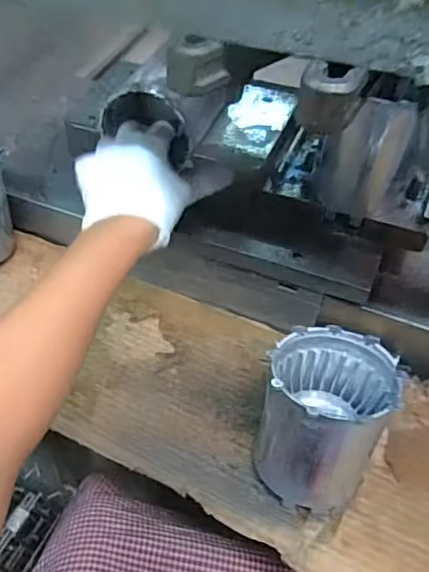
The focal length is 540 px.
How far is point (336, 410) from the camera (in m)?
0.388
